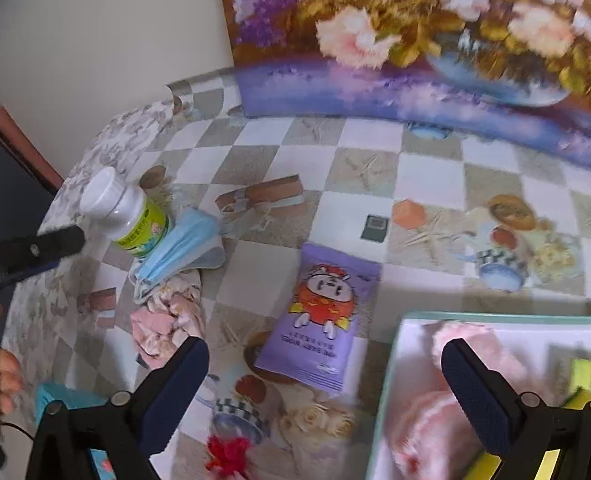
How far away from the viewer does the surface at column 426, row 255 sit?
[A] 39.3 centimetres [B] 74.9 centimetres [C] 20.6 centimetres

[C] 20.6 centimetres

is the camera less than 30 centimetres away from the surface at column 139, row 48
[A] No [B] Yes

[A] No

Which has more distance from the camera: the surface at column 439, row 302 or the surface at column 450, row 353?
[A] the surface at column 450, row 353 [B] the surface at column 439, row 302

[B] the surface at column 439, row 302

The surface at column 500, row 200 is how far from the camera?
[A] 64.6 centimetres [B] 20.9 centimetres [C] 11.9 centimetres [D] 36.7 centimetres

[B] 20.9 centimetres

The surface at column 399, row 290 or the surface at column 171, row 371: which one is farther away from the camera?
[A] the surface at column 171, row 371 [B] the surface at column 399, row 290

[B] the surface at column 399, row 290

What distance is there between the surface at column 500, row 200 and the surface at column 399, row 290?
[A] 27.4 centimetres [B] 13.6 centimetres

[B] 13.6 centimetres

